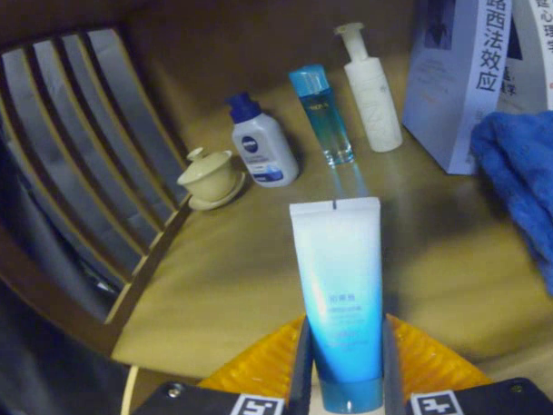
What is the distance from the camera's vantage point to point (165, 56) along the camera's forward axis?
36.1 centimetres

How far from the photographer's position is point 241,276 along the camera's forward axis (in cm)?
26.1

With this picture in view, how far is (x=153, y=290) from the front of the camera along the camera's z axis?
29.8 centimetres

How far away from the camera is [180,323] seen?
23.9 cm

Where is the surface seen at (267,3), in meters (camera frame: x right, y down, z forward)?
(-0.033, -0.296, 0.295)

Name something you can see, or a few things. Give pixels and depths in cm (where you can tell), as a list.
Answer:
- saucer (209,205): 38.3 cm
- wooden countertop (449,259): 17.7 cm
- slatted wooden side rail (67,143)
- blue-and-white tube (338,279): 11.9 cm
- slim clear blue bottle (322,113)
- white pump bottle (371,92): 29.4 cm

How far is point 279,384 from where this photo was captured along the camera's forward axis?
0.08 meters

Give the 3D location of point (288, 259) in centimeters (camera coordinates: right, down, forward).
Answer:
(0.9, 5.1, 25.4)

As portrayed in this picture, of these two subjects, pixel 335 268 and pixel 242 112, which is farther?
pixel 242 112

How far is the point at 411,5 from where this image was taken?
26.1 centimetres

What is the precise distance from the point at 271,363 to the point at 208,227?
0.28 meters

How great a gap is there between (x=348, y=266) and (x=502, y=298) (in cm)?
10.8

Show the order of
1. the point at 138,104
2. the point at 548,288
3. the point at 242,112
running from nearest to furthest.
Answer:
1. the point at 548,288
2. the point at 242,112
3. the point at 138,104

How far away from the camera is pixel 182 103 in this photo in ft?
1.33

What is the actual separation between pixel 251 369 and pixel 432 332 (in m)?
0.11

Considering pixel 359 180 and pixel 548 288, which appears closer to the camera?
pixel 548 288

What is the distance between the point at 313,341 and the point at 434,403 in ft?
0.23

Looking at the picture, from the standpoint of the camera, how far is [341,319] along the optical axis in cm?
11.7
